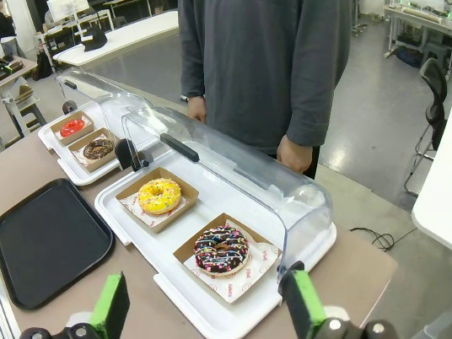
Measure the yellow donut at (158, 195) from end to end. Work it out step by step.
True size: about 9.1 cm
Opposite edges: (138, 196), (180, 196)
Size in pixels = 180 - 138 = 42 px
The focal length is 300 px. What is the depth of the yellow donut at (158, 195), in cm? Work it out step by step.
Depth = focal length * true size / size in pixels = 300 * 9.1 / 42 = 65.0 cm
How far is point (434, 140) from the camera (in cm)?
129.1
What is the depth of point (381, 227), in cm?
146.2
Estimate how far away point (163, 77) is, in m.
3.406
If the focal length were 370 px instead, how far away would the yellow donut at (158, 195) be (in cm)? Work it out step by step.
Depth = focal length * true size / size in pixels = 370 * 9.1 / 42 = 80.2 cm
